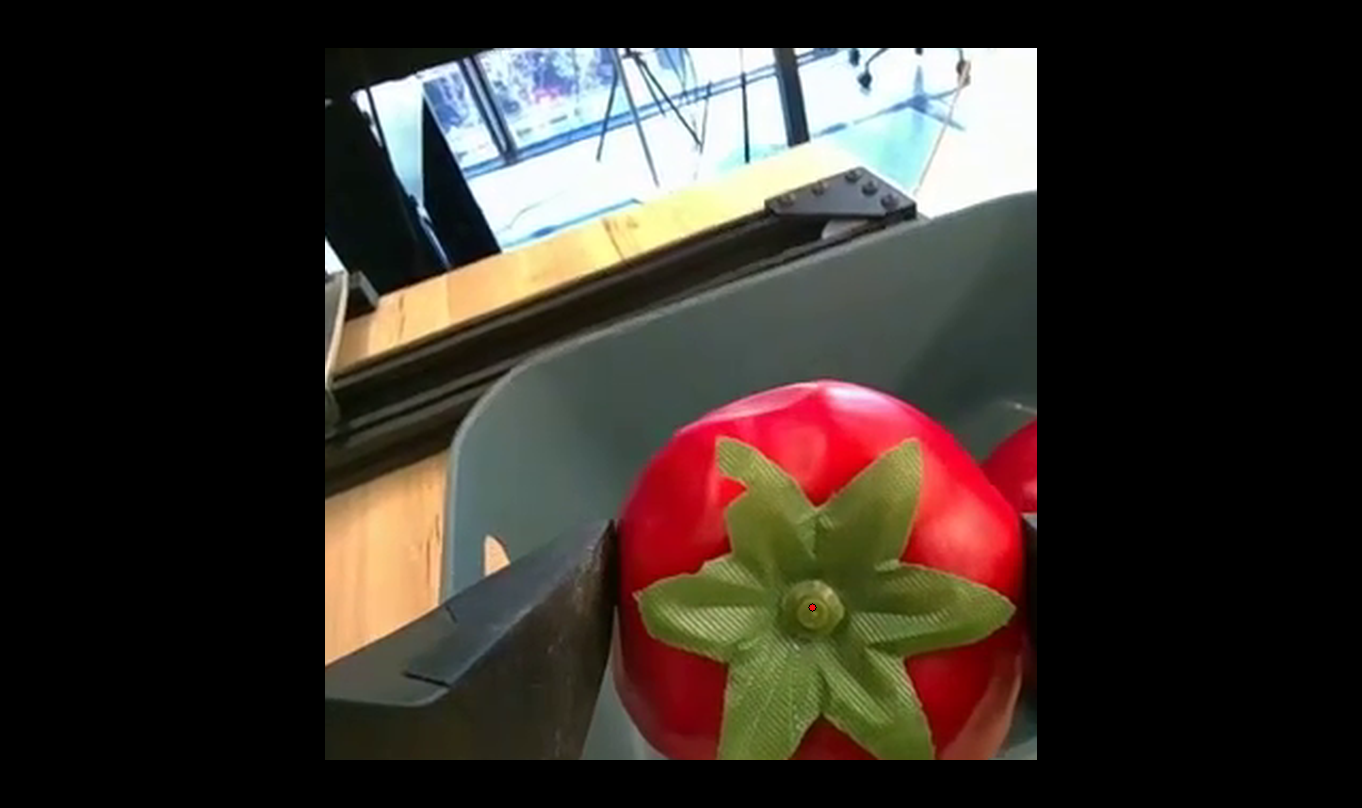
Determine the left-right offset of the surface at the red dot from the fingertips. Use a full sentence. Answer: In the left-right direction, the surface at the red dot is displaced from the claw by 0.4 cm to the left.
